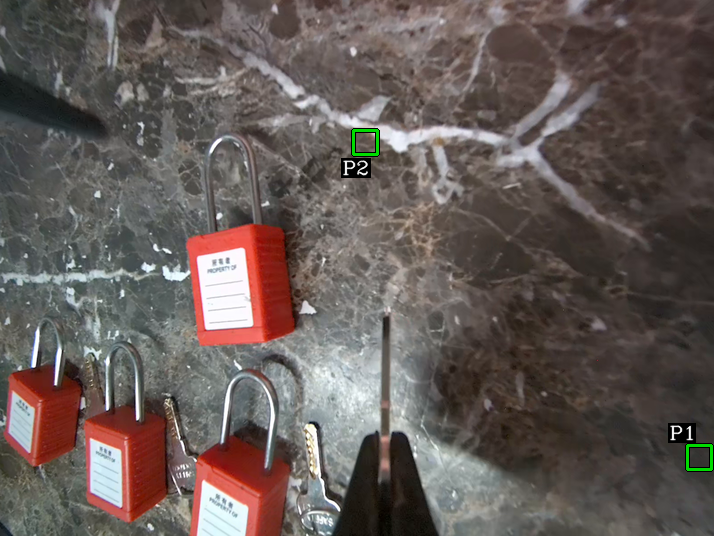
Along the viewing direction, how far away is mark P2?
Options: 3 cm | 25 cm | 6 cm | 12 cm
12 cm
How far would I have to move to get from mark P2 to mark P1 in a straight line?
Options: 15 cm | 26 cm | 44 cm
15 cm
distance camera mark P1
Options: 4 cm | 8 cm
8 cm
